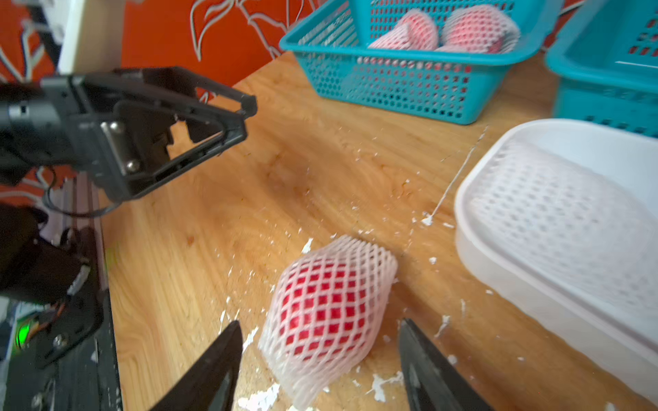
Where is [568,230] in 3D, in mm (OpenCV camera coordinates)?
(181, 21, 169)

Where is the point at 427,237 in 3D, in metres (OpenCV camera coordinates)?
(0.115, 0.037, 0.249)

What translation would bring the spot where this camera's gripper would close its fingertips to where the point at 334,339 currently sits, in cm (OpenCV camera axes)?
(0.8, 3.6, 5.8)

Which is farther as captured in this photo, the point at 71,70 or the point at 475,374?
the point at 475,374

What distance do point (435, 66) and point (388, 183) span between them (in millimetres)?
140

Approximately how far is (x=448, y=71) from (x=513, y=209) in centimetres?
17.2

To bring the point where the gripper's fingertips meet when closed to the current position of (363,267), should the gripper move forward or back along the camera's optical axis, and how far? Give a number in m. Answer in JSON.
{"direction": "forward", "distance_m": 0.090}

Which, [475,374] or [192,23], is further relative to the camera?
[192,23]

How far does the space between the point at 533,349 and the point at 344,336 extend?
0.502ft

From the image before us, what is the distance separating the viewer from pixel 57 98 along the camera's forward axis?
0.424 feet

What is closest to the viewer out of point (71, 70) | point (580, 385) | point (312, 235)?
point (71, 70)

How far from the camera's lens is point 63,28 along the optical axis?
0.156m

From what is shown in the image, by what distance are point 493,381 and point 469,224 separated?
0.364ft

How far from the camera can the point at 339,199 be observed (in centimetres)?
30.6

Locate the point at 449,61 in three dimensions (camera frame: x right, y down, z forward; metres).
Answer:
(0.138, -0.140, 0.248)

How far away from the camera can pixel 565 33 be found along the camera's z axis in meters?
0.220

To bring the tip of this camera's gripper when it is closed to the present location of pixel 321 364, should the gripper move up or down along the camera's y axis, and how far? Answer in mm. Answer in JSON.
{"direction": "down", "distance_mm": 52}

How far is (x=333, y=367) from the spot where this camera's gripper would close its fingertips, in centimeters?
8.5

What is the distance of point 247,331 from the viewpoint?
0.779 ft

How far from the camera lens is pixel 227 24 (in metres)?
0.573

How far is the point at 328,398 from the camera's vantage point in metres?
0.191

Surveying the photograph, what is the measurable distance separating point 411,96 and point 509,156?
0.562ft

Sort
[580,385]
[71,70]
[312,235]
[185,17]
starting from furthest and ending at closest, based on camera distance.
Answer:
1. [185,17]
2. [312,235]
3. [580,385]
4. [71,70]

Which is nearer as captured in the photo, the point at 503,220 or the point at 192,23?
the point at 503,220

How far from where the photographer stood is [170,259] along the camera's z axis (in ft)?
1.038

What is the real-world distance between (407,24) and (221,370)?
411mm

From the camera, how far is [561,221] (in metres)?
0.171
